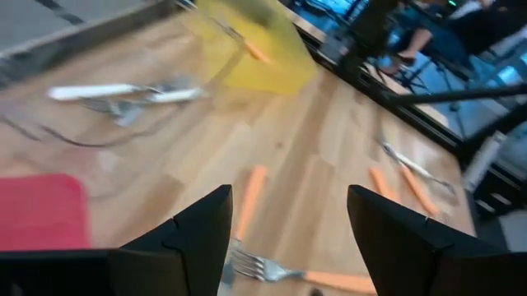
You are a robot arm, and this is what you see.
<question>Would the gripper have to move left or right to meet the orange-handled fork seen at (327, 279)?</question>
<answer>right</answer>
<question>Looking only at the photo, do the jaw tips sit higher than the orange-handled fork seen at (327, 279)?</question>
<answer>yes</answer>
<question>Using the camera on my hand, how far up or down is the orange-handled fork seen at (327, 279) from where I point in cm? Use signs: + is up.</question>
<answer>-19.6</answer>
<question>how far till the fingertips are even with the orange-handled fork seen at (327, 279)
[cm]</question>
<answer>14.6</answer>
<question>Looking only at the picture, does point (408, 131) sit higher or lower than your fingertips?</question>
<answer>higher</answer>
